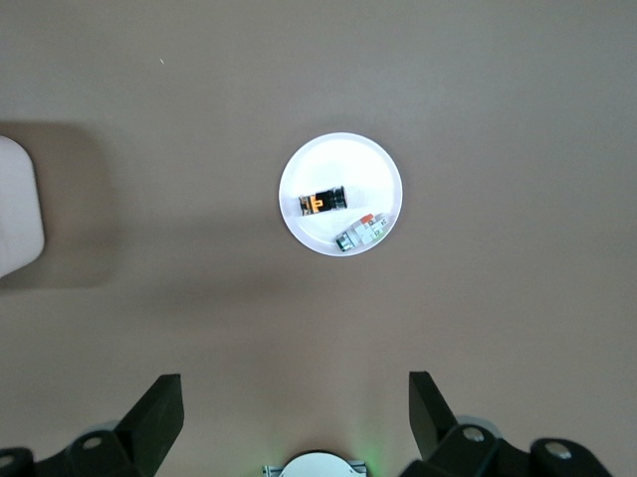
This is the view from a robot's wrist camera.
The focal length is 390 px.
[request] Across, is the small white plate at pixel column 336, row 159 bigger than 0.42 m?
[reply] No
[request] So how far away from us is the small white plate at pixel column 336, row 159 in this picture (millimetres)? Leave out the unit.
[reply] 578
